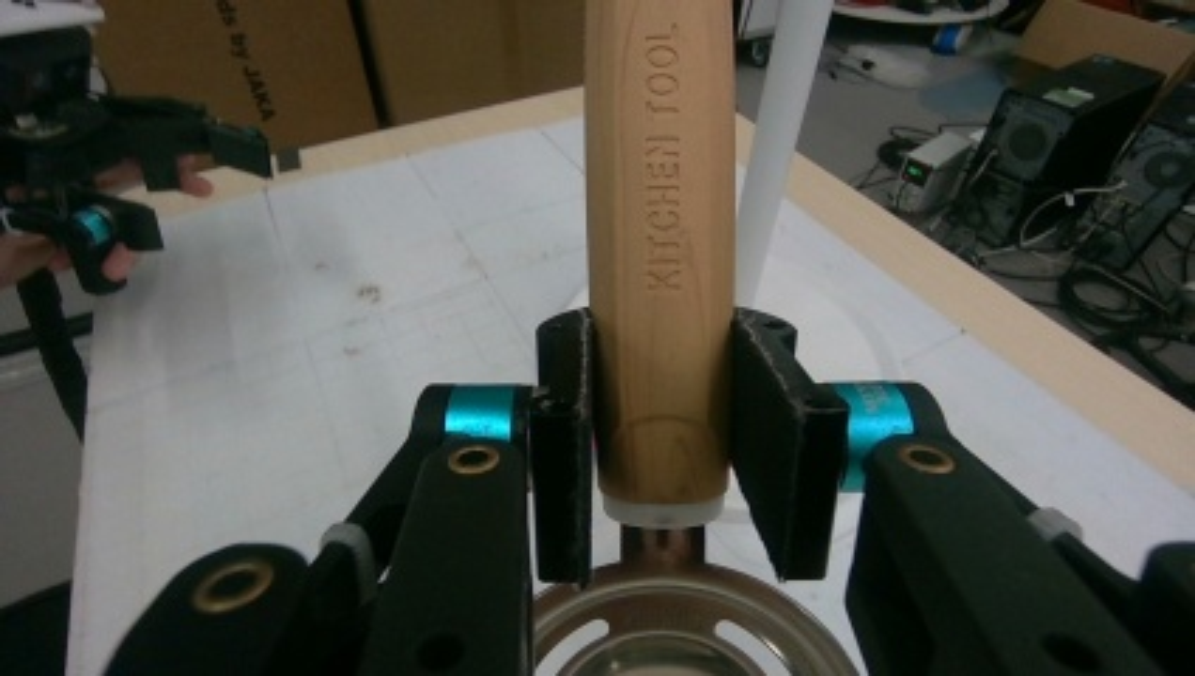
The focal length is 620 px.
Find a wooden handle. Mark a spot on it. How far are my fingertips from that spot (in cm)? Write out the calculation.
Where the fingertips would meet: at (645, 372), depth ≈ 11.2 cm
Wooden handle: at (658, 40), depth ≈ 9.1 cm
Forward = object depth − fingertip depth = 9.1 − 11.2 = -2.1 cm
Right of the fingertips ≈ 0.0 cm
Down from the fingertips ≈ -5.1 cm
Distance = √(forward² + right² + down²) = √((-2.1)² + 0.0² + (-5.1)²) = 5.5 cm
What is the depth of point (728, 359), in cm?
9.9
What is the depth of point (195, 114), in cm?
37.2
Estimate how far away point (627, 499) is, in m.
0.10
